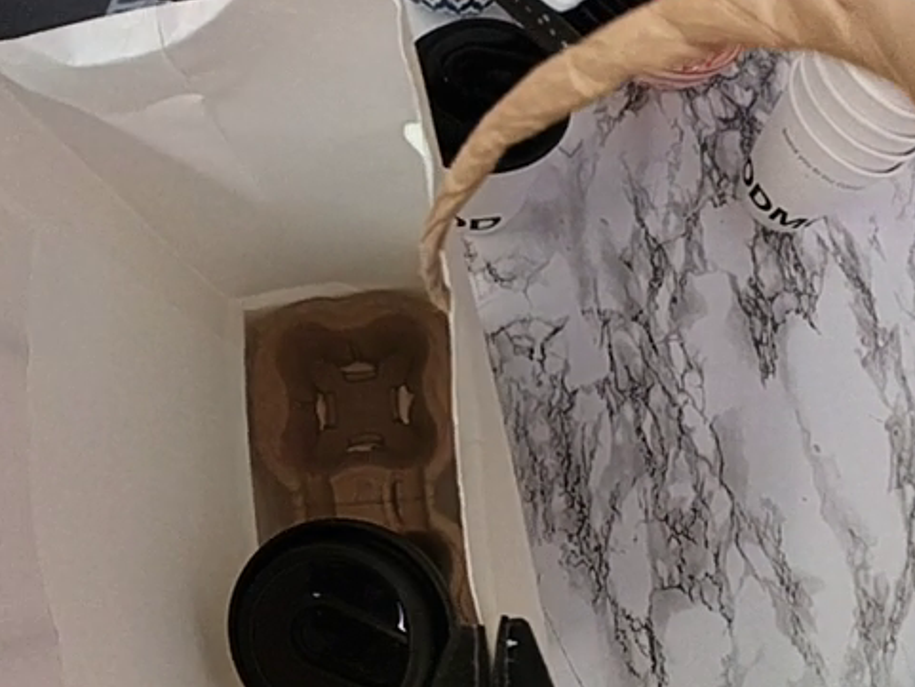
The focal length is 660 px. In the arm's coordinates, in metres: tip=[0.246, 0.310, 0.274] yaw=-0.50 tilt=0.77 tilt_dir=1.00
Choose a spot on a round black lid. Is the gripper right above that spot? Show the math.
Round black lid: at (339, 611)
Spot straight below the gripper: (452, 565)
Gap right in the picture ≈ -0.043 m
Gap up in the picture ≈ -0.011 m
Picture right, in the arm's axes = (cos(yaw), sin(yaw)) = (cos(-0.50), sin(-0.50)) = (0.878, -0.479)
Picture up, in the arm's axes = (-sin(yaw), cos(yaw)) = (0.479, 0.878)
Move = gap right × picture right + gap up × picture up = -0.043 × (0.878, -0.479) + (-0.011) × (0.479, 0.878) = (-0.043, 0.011) m
Goal = tip + move = (0.246, 0.310) + (-0.043, 0.011) = (0.203, 0.321) m
Length of the move = √((-0.043)² + 0.011²) = 0.044 m
Lined up (within 0.02 m)? 0.044 ≥ 0.02, so no
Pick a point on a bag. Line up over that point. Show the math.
Bag: at (145, 177)
Spot straight below the gripper: (452, 565)
Gap right in the picture ≈ -0.112 m
Gap up in the picture ≈ 0.132 m
Picture right, in the arm's axes = (cos(yaw), sin(yaw)) = (cos(-0.50), sin(-0.50)) = (0.878, -0.479)
Picture up, in the arm's axes = (-sin(yaw), cos(yaw)) = (0.479, 0.878)
Move = gap right × picture right + gap up × picture up = -0.112 × (0.878, -0.479) + 0.132 × (0.479, 0.878) = (-0.035, 0.170) m
Goal = tip + move = (0.246, 0.310) + (-0.035, 0.170) = (0.211, 0.480) m
Length of the move = √((-0.035)² + 0.170²) = 0.174 m
Lined up already (within 0.02 m)? 0.174 ≥ 0.02, so no
